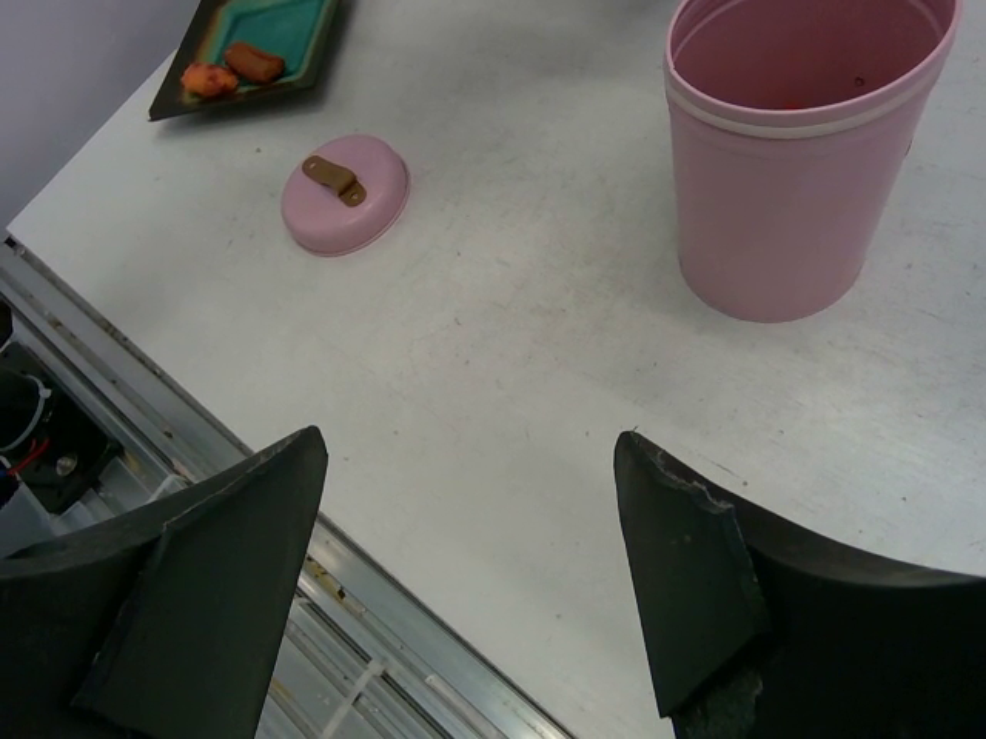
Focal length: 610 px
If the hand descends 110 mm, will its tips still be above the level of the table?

yes

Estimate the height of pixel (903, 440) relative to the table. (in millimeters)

Its height is 0 mm.

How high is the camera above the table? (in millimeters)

The camera is at 340 mm.

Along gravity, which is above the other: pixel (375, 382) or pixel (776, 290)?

It's pixel (776, 290).

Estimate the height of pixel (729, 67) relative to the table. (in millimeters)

Its height is 110 mm.

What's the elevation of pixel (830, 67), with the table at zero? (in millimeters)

It's 101 mm up.

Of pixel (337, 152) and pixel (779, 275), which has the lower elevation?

Pixel (337, 152) is lower.

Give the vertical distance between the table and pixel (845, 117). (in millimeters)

It's 148 mm up.

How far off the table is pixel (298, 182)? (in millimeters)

It's 25 mm up.

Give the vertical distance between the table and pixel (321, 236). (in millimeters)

Its height is 19 mm.

